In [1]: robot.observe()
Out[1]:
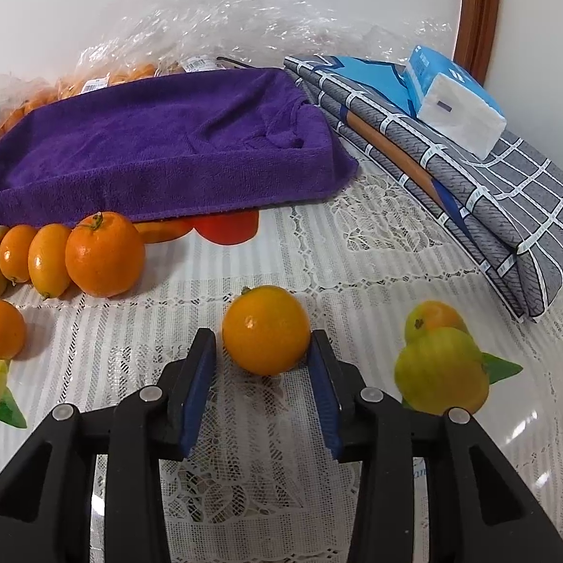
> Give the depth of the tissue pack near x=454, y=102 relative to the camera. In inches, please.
Around 7.8 inches.
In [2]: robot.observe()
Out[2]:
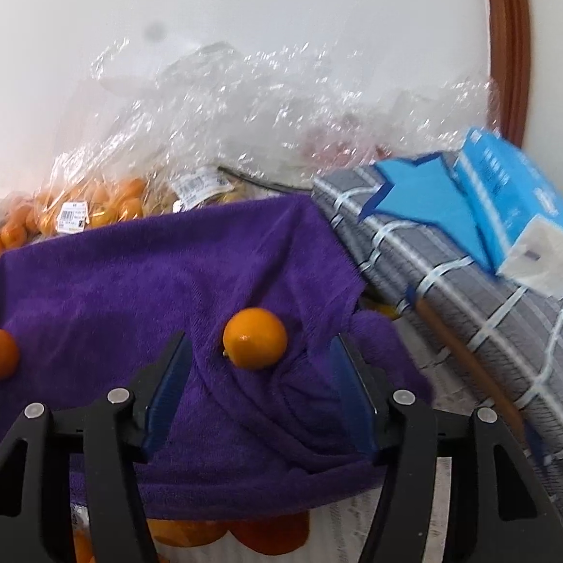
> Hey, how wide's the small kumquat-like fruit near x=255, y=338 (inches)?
Around 1.4 inches.
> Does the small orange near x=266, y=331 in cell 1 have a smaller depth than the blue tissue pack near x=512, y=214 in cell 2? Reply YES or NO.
YES.
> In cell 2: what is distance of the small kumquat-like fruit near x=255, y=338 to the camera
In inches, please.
Around 6.0 inches.
